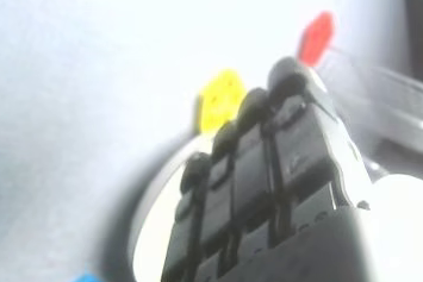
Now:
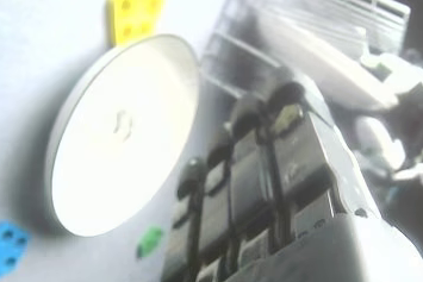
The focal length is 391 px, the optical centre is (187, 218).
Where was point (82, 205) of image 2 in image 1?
[153, 264]
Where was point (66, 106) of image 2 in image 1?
[154, 183]
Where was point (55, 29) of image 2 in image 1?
[154, 121]
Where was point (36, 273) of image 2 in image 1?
out of view
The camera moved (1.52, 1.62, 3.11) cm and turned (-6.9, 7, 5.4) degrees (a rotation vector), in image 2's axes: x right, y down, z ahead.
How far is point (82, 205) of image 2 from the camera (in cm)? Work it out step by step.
Match in image 1: (153, 264)
Lens distortion: small
Corrected for the turn = (153, 264) rotated by (6.9, -7, -5.4) degrees = (107, 222)
Shift in x = 107 − 82 = 25 px
Pixels from centre = 107 − 187 = -80 px
Depth = (focal length × move right − pixels from centre × move ahead) / shift = (391 × 1.52 − (-80) × 3.11) / 25 = (594.32 − (-248.8)) / 25 = 843.12 / 25 = 33.7 cm
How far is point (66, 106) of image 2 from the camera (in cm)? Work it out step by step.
Match in image 1: (154, 183)
Lens distortion: small
Corrected for the turn = (154, 183) rotated by (6.9, -7, -5.4) degrees = (99, 139)
Shift in x = 99 − 66 = 33 px
Pixels from centre = 99 − 187 = -88 px
Depth = (focal length × move right − pixels from centre × move ahead) / shift = (391 × 1.52 − (-88) × 3.11) / 33 = (594.32 − (-273.68)) / 33 = 868 / 33 = 26.3 cm
